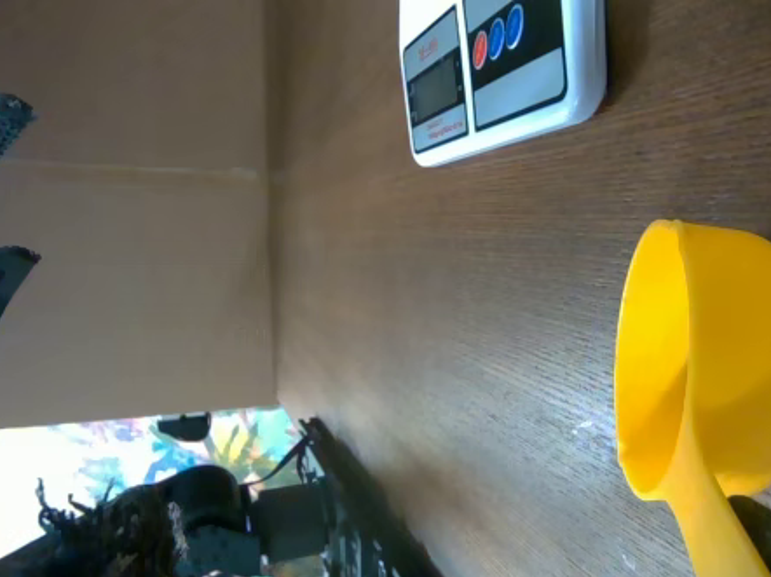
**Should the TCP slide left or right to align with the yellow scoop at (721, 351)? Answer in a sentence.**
To bring the tool in line with the yellow scoop, nudge it right.

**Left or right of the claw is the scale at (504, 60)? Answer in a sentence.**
With respect to the fingers, the scale is located on the right.

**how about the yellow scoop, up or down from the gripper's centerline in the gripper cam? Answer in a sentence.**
Per the wrist feed, pointing the jaws at the yellow scoop needs a move up.

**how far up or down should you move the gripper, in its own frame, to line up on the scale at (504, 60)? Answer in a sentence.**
For the arm to point straight at the scale at (504, 60), its up/down shift in the gripper's frame is 69 mm up.

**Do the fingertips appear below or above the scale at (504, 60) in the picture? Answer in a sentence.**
In the picture, the fingertips are below the scale at (504, 60).

